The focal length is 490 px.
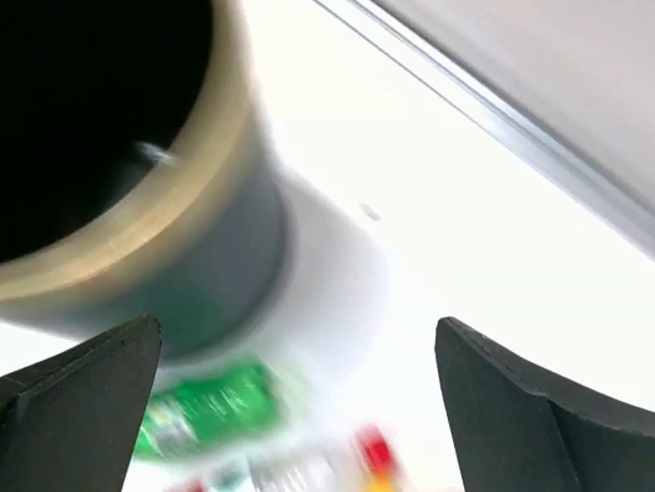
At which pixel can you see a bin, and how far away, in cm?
(231, 257), 31.9 cm

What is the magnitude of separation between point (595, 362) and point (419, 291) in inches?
6.49

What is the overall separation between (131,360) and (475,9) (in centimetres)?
46.8

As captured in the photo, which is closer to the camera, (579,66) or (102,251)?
(102,251)

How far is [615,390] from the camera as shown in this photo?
1.390 feet

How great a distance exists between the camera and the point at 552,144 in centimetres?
49.5

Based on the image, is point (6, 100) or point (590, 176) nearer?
point (6, 100)

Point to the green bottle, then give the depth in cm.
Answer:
[210, 405], 37.0 cm

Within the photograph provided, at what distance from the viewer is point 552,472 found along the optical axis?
2.94 inches

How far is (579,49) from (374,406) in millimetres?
350

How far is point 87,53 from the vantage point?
0.351 meters

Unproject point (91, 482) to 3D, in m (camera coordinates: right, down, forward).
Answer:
(-0.051, 0.051, 0.102)

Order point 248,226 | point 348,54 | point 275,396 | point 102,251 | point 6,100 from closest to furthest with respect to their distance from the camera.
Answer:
point 102,251 → point 248,226 → point 6,100 → point 275,396 → point 348,54

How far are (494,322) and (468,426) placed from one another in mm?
346

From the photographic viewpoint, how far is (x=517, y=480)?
0.087 meters

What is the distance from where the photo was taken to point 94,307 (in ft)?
0.812

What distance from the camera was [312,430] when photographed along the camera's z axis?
41.1 cm

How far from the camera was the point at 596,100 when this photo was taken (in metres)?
0.451

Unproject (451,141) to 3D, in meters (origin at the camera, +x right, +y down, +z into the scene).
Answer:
(0.123, -0.103, 0.494)
